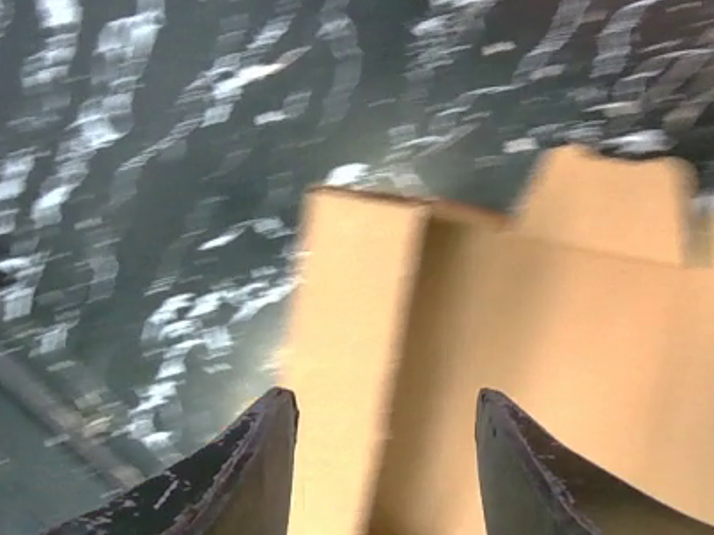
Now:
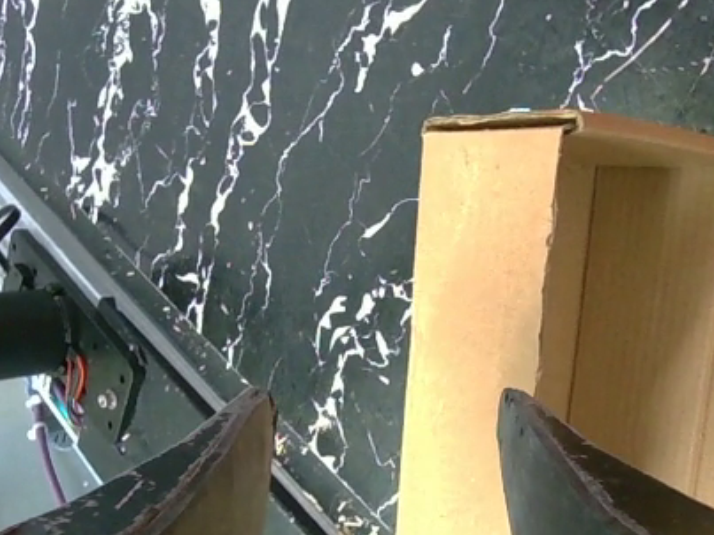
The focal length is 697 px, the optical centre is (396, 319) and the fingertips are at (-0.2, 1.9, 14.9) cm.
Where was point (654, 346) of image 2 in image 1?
[442, 343]
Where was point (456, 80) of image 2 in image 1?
[308, 132]
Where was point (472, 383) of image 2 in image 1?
[340, 371]
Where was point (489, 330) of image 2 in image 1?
[357, 334]
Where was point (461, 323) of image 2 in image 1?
[336, 330]
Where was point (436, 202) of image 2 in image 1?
[321, 243]
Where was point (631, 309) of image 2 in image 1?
[427, 317]
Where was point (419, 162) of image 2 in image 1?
[267, 190]
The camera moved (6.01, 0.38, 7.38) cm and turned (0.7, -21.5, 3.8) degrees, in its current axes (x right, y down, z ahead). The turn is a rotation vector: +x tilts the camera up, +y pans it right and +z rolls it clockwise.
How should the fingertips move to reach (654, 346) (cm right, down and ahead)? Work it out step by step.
Match in image 1: (442, 343)
Lens distortion: small
With the camera's turn undone = (442, 343) rotated by (-0.7, 21.5, -3.8) degrees = (727, 342)
Disparity in x = 727 - 654 = 73 px
Pixels from centre = 727 - 396 = 331 px
Depth = (focal length * move right - pixels from centre * move ahead) / disparity = (697 * 6.01 - 331 * 7.38) / 73 = (4188.97 - 2442.78) / 73 = 1746.19 / 73 = 23.9 cm
Right of the camera = (x - centre x) * depth / focal length = (654 - 396) * 23.9 / 697 = 8.8 cm
Down from the camera = (y - centre y) * depth / focal length = (346 - 319) * 23.9 / 697 = 0.9 cm
Offset = (right, down, depth) - fingertips = (8.8, 0.9, 23.9) - (-0.2, 1.9, 14.9) = (9.0, -1.0, 9.0) cm
Is that point where the fingertips would close? no
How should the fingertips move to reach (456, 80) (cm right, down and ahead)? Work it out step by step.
Match in image 1: (308, 132)
Lens distortion: small
With the camera's turn undone = (308, 132) rotated by (-0.7, 21.5, -3.8) degrees = (561, 135)
Disparity in x = 561 - 456 = 105 px
Pixels from centre = 561 - 396 = 165 px
Depth = (focal length * move right - pixels from centre * move ahead) / disparity = (697 * 6.01 - 165 * 7.38) / 105 = (4188.97 - 1217.7) / 105 = 2971.27 / 105 = 28.3 cm
Right of the camera = (x - centre x) * depth / focal length = (456 - 396) * 28.3 / 697 = 2.4 cm
Down from the camera = (y - centre y) * depth / focal length = (80 - 319) * 28.3 / 697 = -9.7 cm
Offset = (right, down, depth) - fingertips = (2.4, -9.7, 28.3) - (-0.2, 1.9, 14.9) = (2.6, -11.6, 13.4) cm
Is that point where the fingertips would close? no
